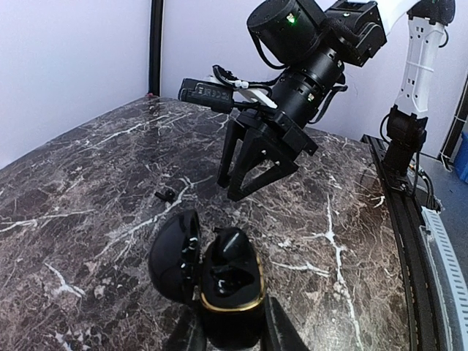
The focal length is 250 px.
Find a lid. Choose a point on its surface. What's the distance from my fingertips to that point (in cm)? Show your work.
Where the fingertips would meet: pixel (234, 309), depth ≈ 9.2 cm
Lid: pixel (174, 252), depth ≈ 8.2 cm
Ahead = object depth − fingertip depth = 8.2 − 9.2 = -1.0 cm
Right of the fingertips ≈ -2.1 cm
Down from the fingertips ≈ -2.8 cm
Straight-line distance = √(ahead² + right² + down²) = √((-1.0)² + (-2.1)² + (-2.8)²) = 3.6 cm
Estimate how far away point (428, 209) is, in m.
0.382
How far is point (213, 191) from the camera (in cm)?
37.7
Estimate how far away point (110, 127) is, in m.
0.542
